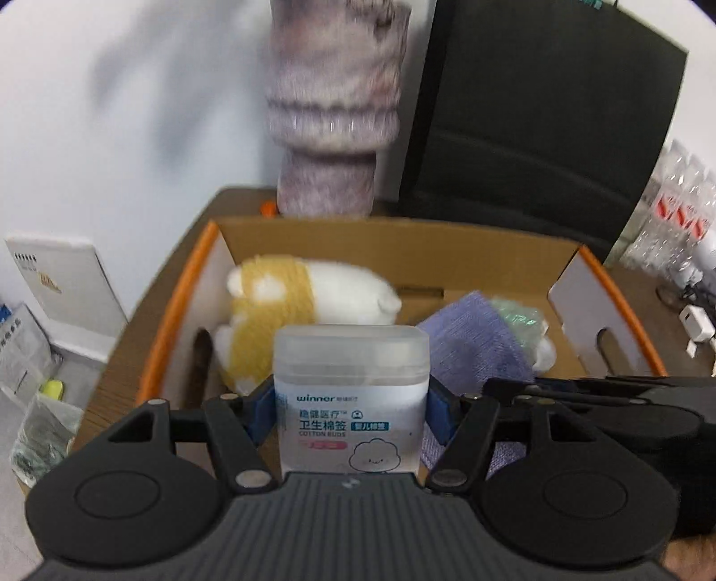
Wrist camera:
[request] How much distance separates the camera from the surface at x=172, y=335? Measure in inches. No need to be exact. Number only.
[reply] 6
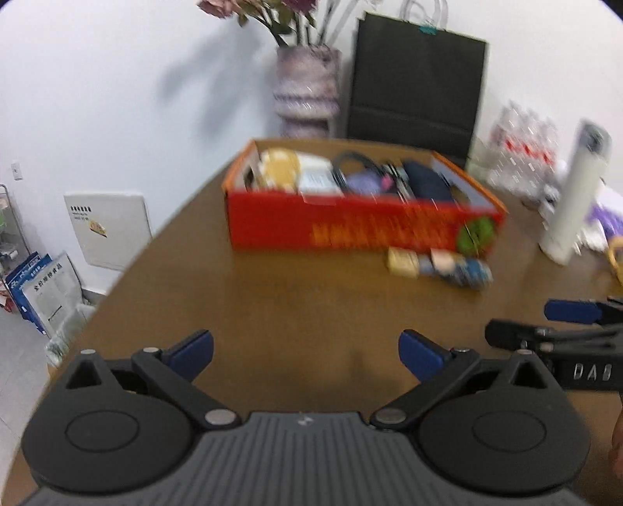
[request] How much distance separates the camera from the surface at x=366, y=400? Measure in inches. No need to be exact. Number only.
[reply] 7
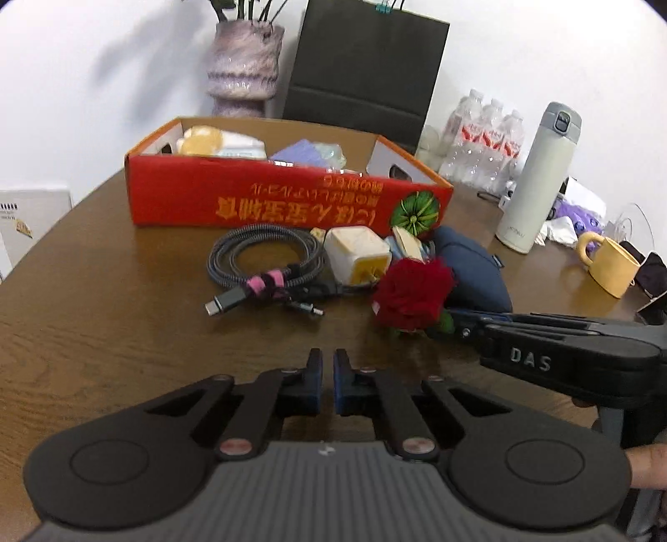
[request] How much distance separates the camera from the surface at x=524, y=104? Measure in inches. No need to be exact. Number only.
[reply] 22
